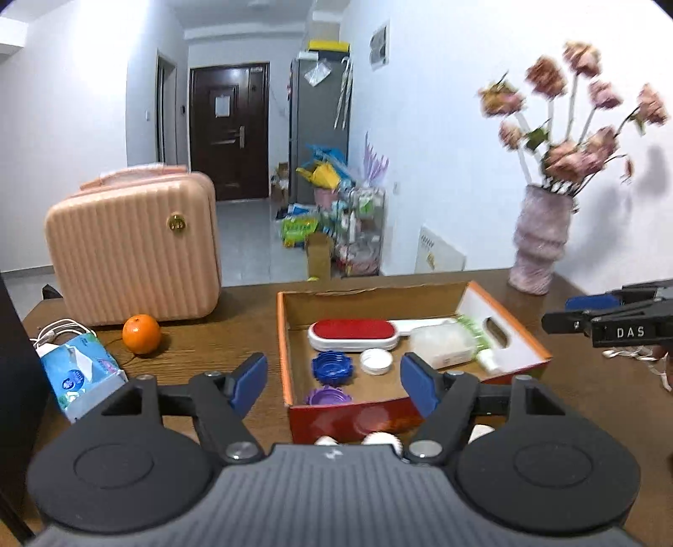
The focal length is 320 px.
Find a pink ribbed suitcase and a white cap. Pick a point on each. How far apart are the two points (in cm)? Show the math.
Pink ribbed suitcase: at (135, 253), depth ≈ 41.1 cm
White cap: at (375, 361), depth ≈ 41.2 cm
Difference across the image ≈ 39.2 cm
Depth difference = 41.2 - 41.1 = 0.1 cm
Distance = sqrt(difference across the image^2 + depth difference^2) = sqrt(39.2^2 + 0.1^2) = 39.2 cm
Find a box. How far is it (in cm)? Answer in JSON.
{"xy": [522, 337], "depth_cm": 38.2}
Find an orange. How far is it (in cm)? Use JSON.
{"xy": [142, 333], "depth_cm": 39.6}
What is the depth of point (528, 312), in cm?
56.1
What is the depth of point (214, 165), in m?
4.24
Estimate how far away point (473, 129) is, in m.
1.10
